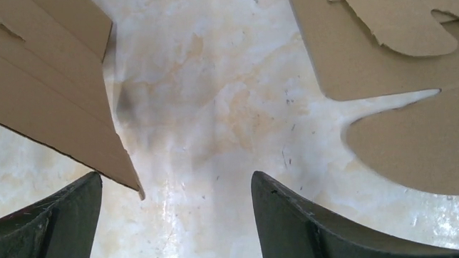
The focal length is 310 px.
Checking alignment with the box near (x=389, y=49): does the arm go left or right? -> right
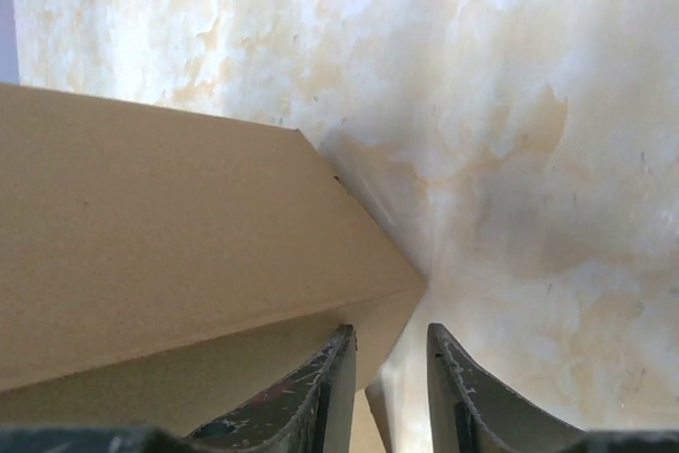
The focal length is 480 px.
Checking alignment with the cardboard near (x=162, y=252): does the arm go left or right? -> left
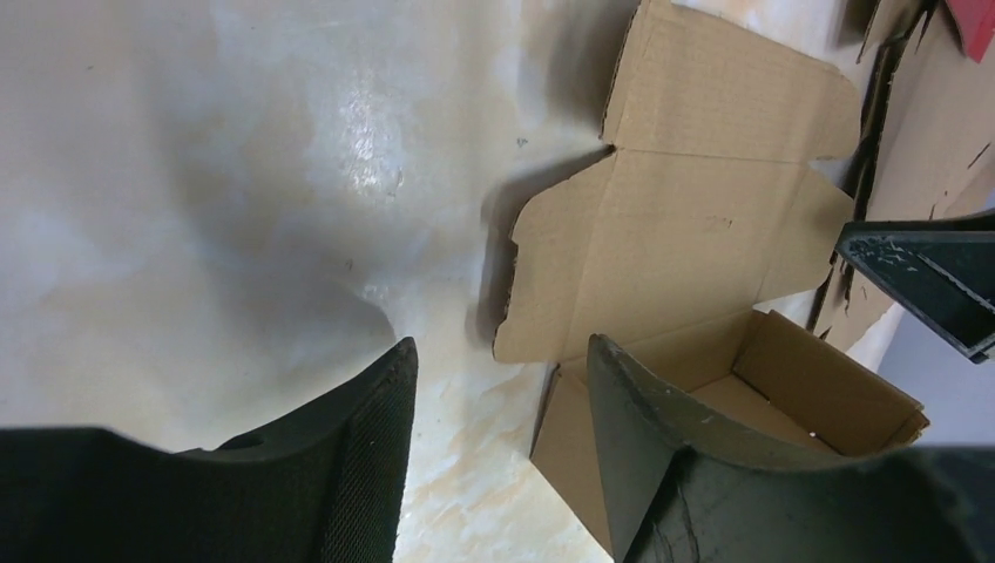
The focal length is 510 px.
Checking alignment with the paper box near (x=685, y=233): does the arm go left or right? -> right
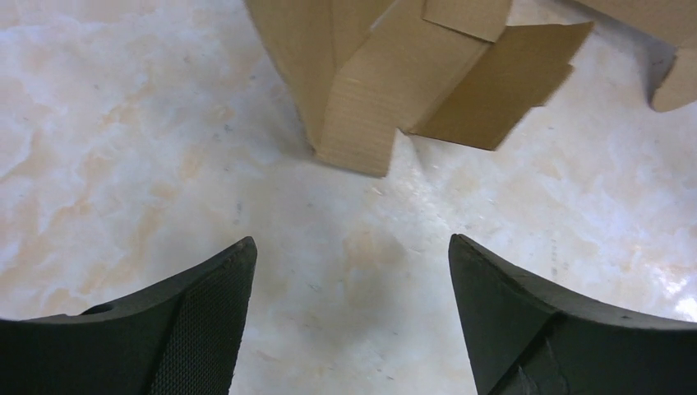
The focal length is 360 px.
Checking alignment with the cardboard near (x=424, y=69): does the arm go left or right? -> right
